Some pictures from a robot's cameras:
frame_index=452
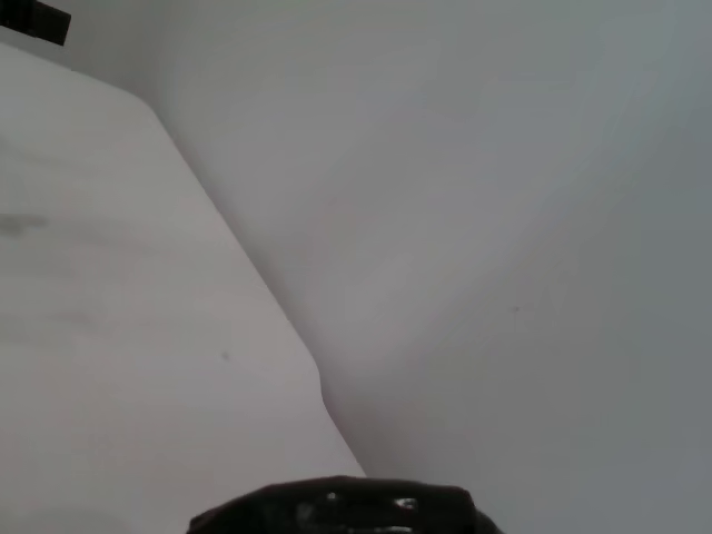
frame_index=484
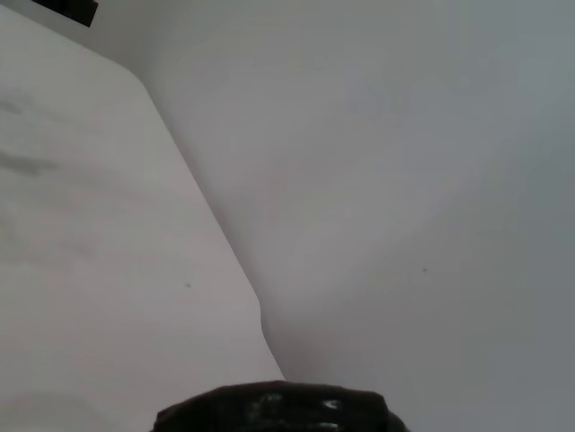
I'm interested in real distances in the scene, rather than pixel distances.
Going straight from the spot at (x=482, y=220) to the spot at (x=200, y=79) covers 395 millimeters.
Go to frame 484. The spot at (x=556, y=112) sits 414 millimeters from the camera.
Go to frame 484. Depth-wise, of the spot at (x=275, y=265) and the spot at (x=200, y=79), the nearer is the spot at (x=275, y=265).
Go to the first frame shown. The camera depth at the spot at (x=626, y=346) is 410 millimeters.
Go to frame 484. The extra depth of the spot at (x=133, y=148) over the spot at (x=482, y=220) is 134 millimeters.
